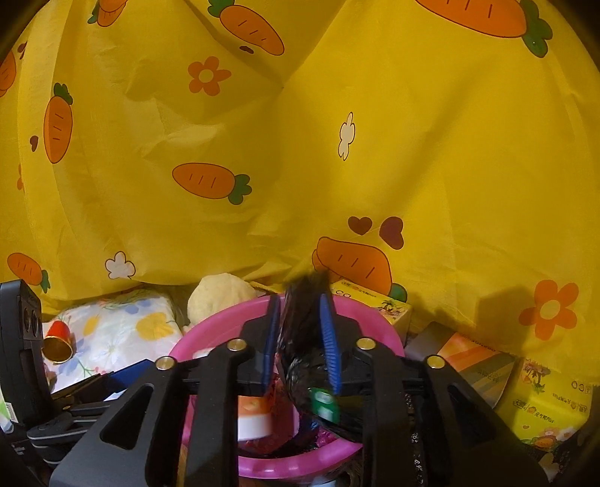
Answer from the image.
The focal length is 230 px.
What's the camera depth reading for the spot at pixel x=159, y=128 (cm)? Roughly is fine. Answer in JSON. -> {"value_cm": 37}
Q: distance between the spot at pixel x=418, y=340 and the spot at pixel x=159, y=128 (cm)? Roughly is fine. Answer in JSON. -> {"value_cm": 59}
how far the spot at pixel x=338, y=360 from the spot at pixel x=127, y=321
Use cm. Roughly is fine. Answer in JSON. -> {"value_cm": 43}
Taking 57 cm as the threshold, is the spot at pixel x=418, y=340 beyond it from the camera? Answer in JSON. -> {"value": false}
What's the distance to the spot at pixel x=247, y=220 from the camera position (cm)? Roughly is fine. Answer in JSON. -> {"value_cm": 51}
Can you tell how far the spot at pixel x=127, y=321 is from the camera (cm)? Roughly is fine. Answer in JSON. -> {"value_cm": 33}
